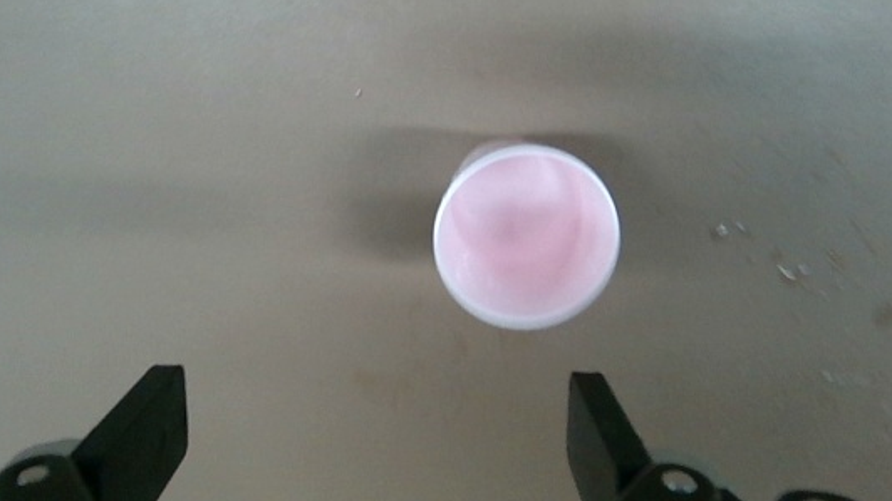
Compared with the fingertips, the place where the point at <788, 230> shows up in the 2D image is higher.
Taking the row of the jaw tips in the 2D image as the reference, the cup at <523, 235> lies above it.
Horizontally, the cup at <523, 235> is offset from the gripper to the right.
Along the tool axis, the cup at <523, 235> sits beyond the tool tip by 19 cm.
